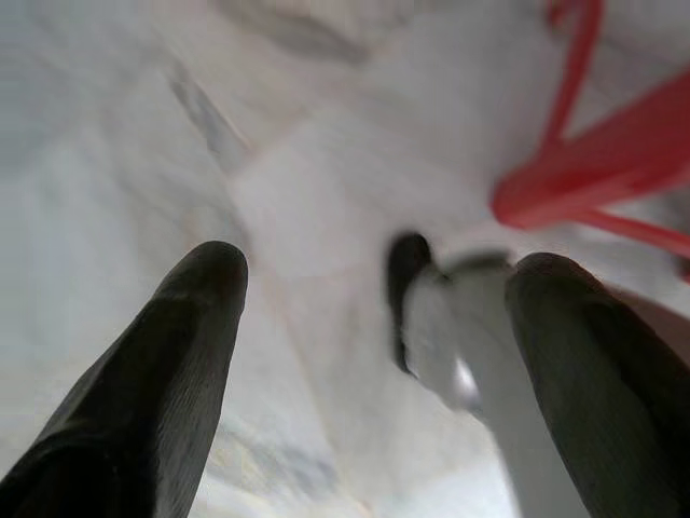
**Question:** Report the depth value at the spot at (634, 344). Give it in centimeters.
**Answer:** The z-distance from the camera to the spot at (634, 344) is 6.6 cm.

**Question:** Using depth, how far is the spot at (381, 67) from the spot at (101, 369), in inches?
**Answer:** Straight-line distance, the spot at (381, 67) to the spot at (101, 369): 24.5 in.

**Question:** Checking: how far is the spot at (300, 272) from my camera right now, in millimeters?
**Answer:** Along the camera's viewing axis, the spot at (300, 272) is 609 mm out.

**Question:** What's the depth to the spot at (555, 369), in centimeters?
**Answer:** The spot at (555, 369) is at a depth of 8.1 cm.

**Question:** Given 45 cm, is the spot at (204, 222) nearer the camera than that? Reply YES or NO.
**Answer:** NO

